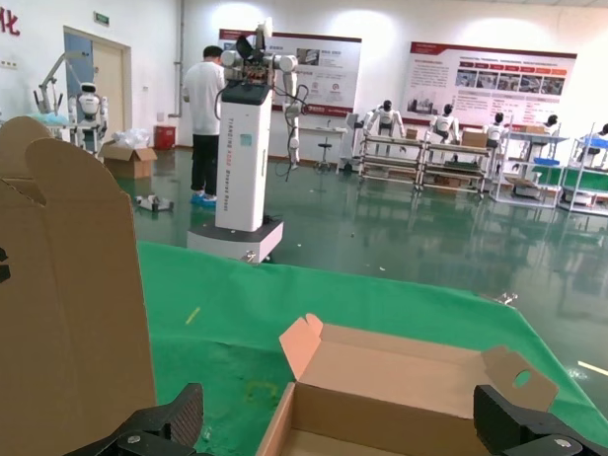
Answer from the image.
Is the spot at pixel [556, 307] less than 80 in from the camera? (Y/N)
N.
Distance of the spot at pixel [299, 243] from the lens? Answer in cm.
356.1 cm.
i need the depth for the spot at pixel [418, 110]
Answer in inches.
260.4 in.
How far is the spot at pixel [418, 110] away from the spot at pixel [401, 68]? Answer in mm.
755 mm.
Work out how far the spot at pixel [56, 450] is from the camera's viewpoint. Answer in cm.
25.1 cm.
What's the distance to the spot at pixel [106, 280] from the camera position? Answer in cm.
22.2 cm.
